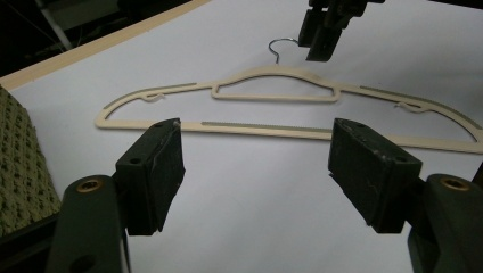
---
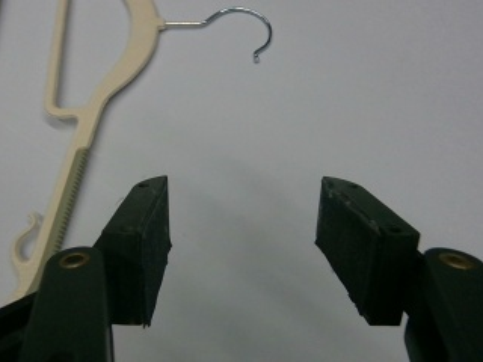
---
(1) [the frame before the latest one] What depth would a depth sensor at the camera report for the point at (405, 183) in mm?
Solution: Maybe 72 millimetres.
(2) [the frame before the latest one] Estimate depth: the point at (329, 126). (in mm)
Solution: 266 millimetres or so.
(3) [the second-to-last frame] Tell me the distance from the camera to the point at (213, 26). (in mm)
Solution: The camera is 448 millimetres from the point at (213, 26).
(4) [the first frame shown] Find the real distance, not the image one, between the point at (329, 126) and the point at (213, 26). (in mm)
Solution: Approximately 300 millimetres.
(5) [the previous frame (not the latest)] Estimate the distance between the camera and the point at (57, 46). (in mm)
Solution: 1567 millimetres.
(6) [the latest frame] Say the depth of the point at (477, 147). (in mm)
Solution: Somewhere near 215 millimetres.
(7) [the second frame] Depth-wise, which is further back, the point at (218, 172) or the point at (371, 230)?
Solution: The point at (218, 172) is further away.
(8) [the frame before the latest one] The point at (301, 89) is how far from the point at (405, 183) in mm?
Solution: 251 millimetres
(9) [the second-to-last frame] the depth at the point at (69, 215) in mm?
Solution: It's roughly 59 millimetres from the lens.
